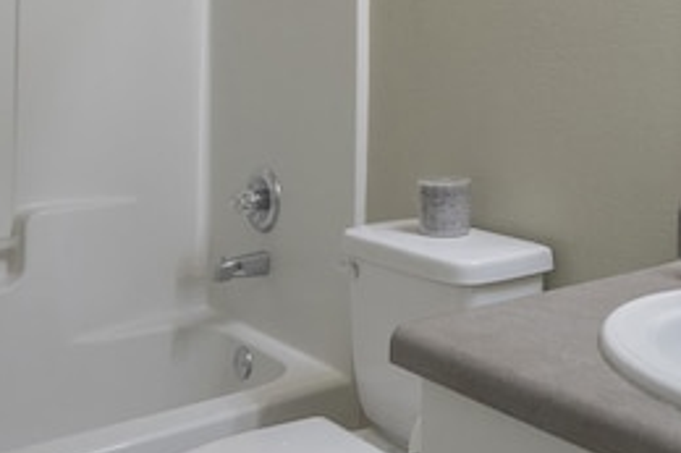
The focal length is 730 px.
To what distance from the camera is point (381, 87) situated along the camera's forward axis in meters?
1.62

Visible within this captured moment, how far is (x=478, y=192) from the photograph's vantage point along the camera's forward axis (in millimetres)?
1402

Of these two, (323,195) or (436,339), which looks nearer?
(436,339)

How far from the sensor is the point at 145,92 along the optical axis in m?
2.26

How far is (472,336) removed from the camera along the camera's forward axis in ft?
2.36

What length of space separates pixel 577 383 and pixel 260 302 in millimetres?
1516

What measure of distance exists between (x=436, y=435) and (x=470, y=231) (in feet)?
2.15

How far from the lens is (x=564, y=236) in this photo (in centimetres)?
123

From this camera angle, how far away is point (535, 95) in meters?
1.25

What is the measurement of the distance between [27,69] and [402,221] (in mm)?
1194

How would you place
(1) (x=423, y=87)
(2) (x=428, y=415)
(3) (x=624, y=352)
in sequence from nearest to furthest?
(3) (x=624, y=352)
(2) (x=428, y=415)
(1) (x=423, y=87)

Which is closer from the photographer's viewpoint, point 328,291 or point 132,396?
point 328,291

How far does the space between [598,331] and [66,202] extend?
69.7 inches

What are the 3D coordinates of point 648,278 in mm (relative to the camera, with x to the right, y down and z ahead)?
(406, 68, 921)

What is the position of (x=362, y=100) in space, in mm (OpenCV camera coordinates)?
(59, -294, 1661)

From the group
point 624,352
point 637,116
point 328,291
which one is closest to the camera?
point 624,352

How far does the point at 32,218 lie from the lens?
2.10 m

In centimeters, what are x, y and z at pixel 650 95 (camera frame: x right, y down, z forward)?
(49, -20, 106)

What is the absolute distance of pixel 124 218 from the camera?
2.26 meters

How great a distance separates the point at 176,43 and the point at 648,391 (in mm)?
1987

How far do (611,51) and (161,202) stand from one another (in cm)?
156

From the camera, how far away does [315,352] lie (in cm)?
185

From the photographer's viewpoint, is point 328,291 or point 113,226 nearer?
point 328,291
